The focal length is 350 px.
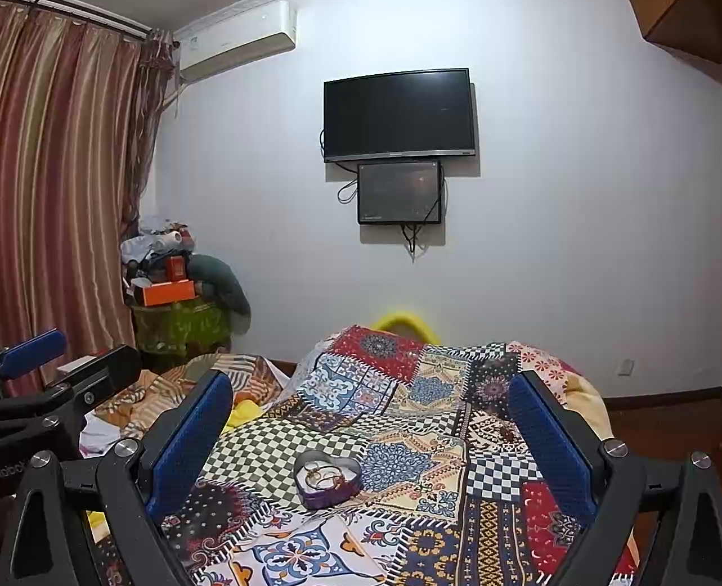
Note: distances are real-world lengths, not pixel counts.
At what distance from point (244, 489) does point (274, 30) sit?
2.05 metres

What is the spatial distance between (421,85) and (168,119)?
68.77 inches

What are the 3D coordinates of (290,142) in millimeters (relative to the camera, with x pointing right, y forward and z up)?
(-383, 1714, 805)

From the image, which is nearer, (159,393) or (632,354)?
(159,393)

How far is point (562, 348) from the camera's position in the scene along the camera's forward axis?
59.27 inches

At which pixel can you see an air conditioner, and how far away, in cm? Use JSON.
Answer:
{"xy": [234, 42], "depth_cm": 156.2}

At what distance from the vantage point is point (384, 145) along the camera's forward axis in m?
1.51

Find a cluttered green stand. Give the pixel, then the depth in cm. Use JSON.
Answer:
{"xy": [181, 324], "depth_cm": 160.1}

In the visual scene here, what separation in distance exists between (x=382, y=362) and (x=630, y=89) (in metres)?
1.78

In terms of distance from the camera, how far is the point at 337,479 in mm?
435

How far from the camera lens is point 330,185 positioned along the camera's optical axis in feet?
5.56

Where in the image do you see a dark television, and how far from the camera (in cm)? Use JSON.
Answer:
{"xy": [399, 115], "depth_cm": 145.9}

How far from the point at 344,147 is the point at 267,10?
1047 mm

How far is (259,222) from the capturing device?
6.072 ft

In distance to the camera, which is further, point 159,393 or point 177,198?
point 177,198

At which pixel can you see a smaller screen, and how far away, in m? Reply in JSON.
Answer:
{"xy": [399, 193], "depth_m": 1.529}

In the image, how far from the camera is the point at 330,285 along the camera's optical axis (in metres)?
1.80

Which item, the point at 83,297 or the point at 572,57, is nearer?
the point at 572,57

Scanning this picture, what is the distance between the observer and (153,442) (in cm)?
7.7

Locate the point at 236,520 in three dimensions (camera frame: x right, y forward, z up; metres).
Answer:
(-0.160, 0.358, -0.294)

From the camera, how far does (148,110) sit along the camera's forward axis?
1.78 m
